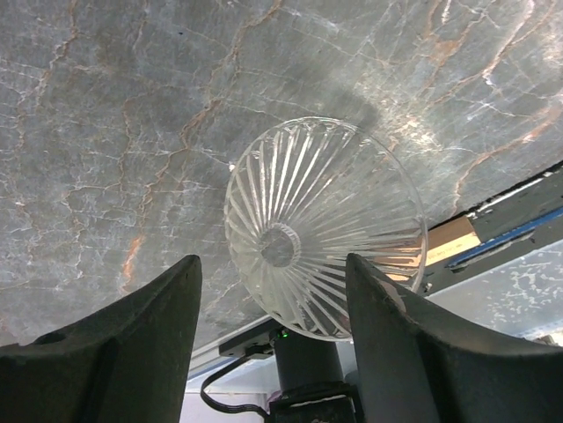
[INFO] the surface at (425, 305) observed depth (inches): 3.7
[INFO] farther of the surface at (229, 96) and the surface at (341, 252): surface at (341, 252)
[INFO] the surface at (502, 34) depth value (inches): 6.0
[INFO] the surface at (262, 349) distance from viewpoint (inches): 17.2
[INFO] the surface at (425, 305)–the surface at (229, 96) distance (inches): 4.3
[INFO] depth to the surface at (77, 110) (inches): 5.8
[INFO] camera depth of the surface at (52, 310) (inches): 11.4
